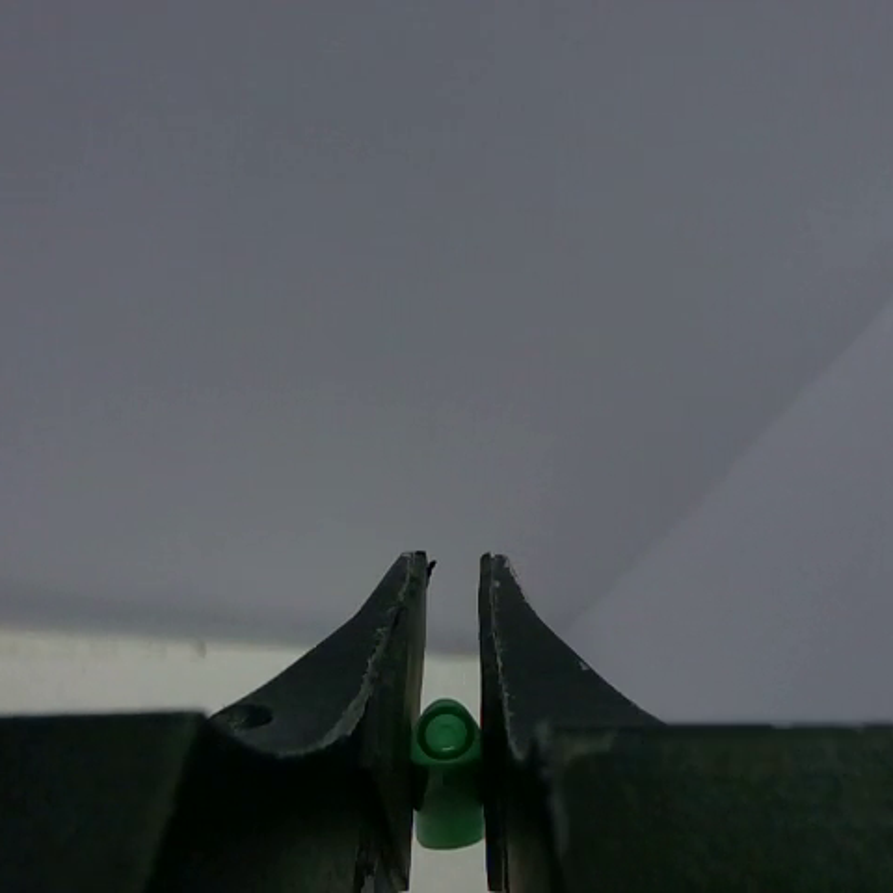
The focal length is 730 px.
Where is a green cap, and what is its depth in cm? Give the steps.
Position in the image: (447, 743)
Edges: (444, 700), (449, 847)
Size in the image = √((449 − 444)² + (847 − 700)²) = 147 px
Actual size ≈ 2.2 cm
Depth = focal length × actual size / size in the image = 730 × 2.2 / 147 = 10.9 cm
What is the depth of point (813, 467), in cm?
81.0
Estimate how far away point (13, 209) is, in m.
0.393
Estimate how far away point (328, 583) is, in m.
0.757
